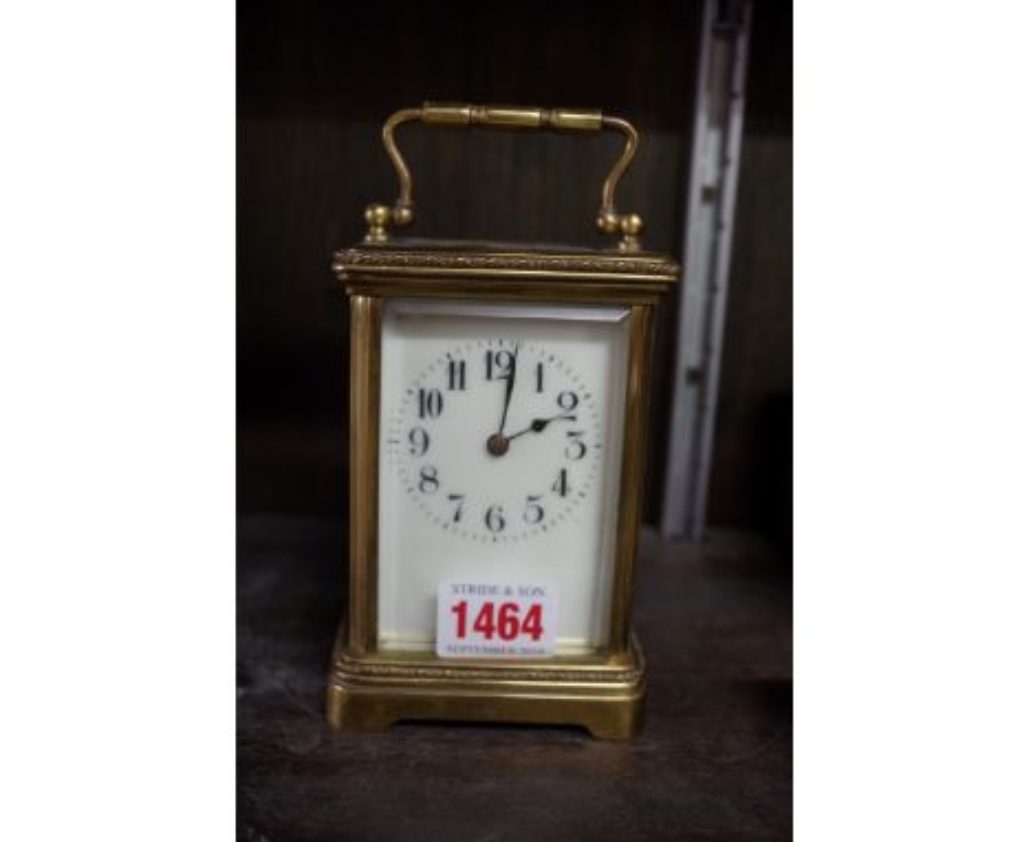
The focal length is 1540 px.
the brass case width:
6.9 cm
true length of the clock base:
7.7 cm
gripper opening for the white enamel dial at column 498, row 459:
5.8 cm
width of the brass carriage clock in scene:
7.1 cm
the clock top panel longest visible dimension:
7.9 cm
